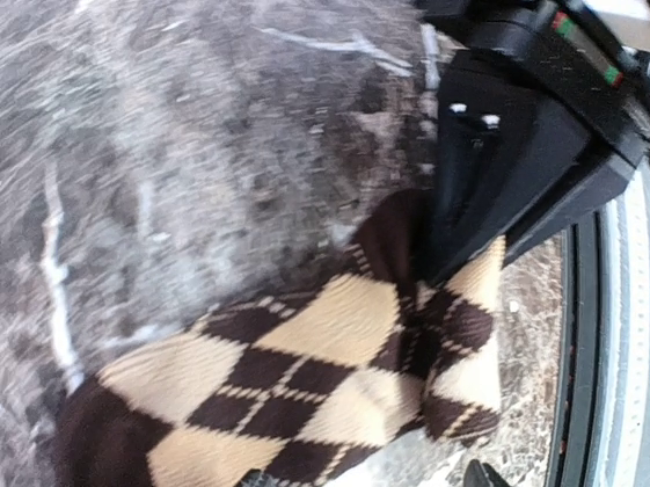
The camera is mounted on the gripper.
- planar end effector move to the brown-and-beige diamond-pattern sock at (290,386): 2.6 cm left and 0.4 cm up.
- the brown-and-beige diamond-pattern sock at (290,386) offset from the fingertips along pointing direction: 3.6 cm.
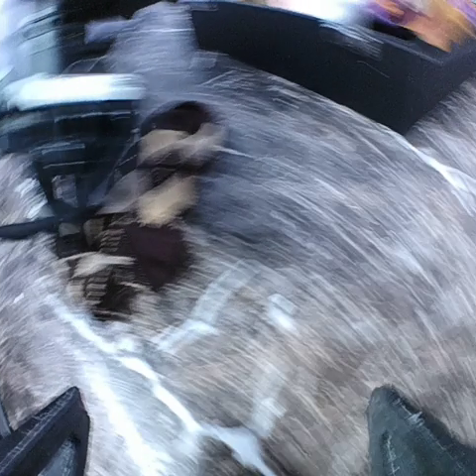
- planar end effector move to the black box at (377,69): 10.8 cm right and 10.7 cm up.
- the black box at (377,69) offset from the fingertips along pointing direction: 18.2 cm.
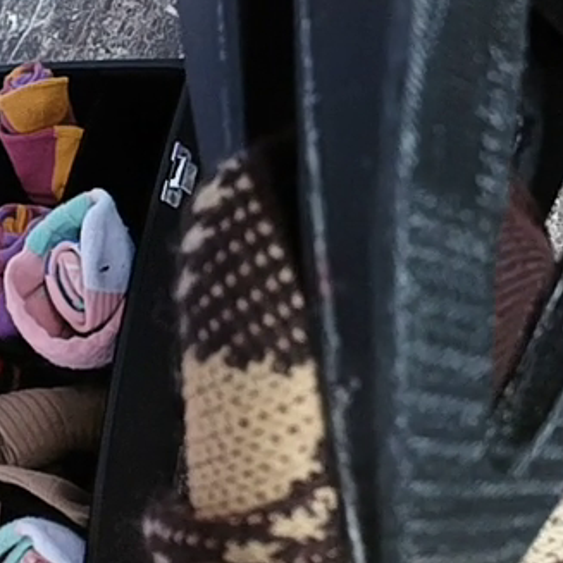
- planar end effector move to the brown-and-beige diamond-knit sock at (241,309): 1.4 cm left and 6.0 cm up.
